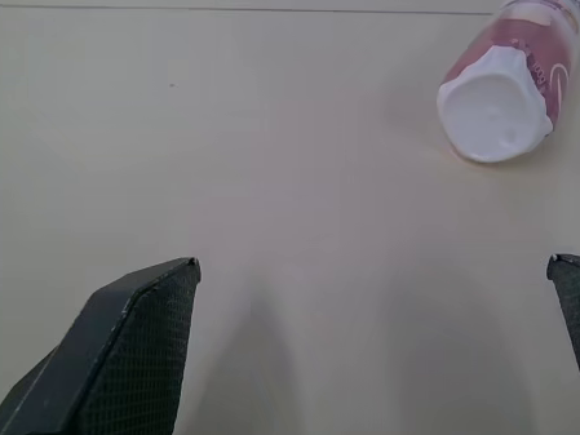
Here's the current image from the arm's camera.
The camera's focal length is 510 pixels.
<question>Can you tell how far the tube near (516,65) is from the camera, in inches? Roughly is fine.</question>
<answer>6 inches.</answer>
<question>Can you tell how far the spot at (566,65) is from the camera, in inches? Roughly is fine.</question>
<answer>7 inches.</answer>
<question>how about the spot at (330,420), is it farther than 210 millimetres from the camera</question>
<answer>No.</answer>
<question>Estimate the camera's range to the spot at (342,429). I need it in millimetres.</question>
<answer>104 millimetres.</answer>
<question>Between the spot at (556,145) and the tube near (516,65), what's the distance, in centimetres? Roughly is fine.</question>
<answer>4 centimetres.</answer>
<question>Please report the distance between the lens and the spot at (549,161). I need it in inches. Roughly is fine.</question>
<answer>7 inches.</answer>
